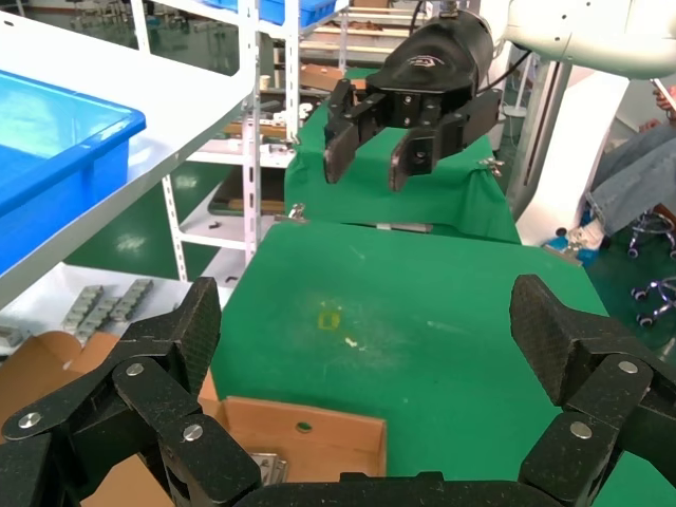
Q1. Measure the straight-line distance from the spot at x=484, y=310 to the spot at x=58, y=61. Give it in millimetres.
A1. Straight line: 707 mm.

Q2. How far into the scene is the spot at x=267, y=467, counting from the camera (millimetres)?
A2. Around 454 mm.

Q3. Verify: the spot at x=669, y=173 has smaller depth from the camera than the spot at x=352, y=305. True or false?
A3. False.

